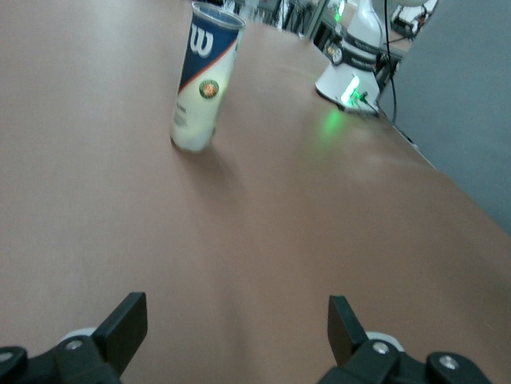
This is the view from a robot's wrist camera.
<question>Measured only along the gripper's pointing direction, how far away from the fingertips is the can at pixel 204,78? (in metres)</question>
<answer>0.296 m.</answer>
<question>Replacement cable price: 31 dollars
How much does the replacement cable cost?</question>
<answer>31 dollars</answer>
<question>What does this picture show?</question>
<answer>It shows a robot gripper's view of a brown tabletop with a printed cup on it and a white device with green lights near the far edge.</answer>
<question>The can at pixel 204,78 sideways from the fingers: how far? (in metres)</question>
<answer>Left by 0.067 m.</answer>
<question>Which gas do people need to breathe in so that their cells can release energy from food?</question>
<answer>People need oxygen for their cells to release energy from food.</answer>
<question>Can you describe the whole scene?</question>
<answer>A smooth brown table fills most of the view, with two dark gripper fingers reaching in from the bottom corners. A cup with a blue and pale printed design stands towards the upper left, and a white machine with glowing green lights and black cables sits near the top right. A plain grey surface lies beyond the table's right edge.</answer>
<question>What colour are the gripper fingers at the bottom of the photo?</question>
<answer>The gripper fingers are black.</answer>
